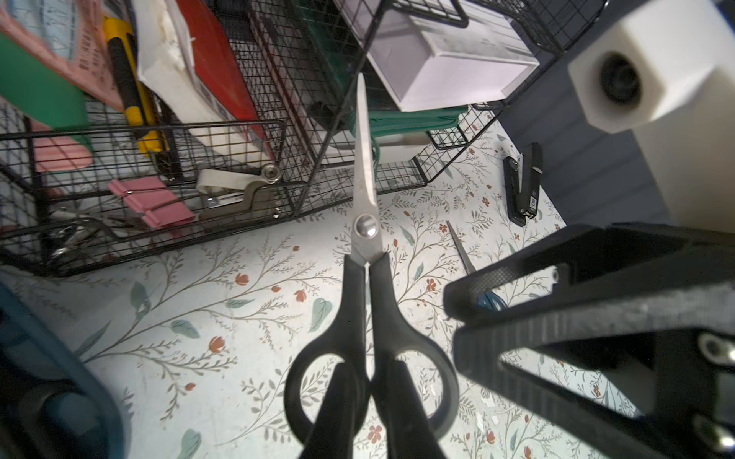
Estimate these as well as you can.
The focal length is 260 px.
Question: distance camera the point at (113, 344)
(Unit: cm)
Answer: It's roughly 18.5cm from the lens.

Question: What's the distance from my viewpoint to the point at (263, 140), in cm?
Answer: The camera is 26.5cm from the point at (263, 140).

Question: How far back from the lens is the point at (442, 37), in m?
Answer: Its depth is about 0.167m.

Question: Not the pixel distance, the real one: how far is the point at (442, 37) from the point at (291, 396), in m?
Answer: It's about 0.201m.

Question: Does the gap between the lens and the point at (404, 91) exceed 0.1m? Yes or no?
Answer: Yes

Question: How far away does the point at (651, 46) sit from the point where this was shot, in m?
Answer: Roughly 0.072m.

